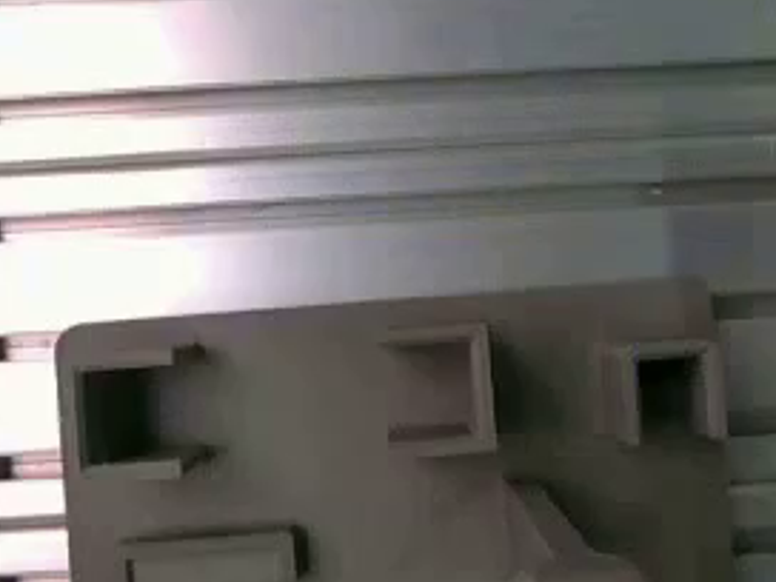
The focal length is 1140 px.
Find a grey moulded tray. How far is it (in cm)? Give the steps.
Position in the image: (329, 500)
Opposite edges: (75, 580), (726, 531)
Size in the image = √((726 − 75)² + (580 − 531)²) = 653 px
Real size ≈ 21.2 cm
Distance from the camera = focal length × real size ÷ size in the image = 1140 × 21.2 ÷ 653 = 37.0 cm
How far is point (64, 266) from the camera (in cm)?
37.6
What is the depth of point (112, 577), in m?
0.36
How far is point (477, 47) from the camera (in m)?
0.38
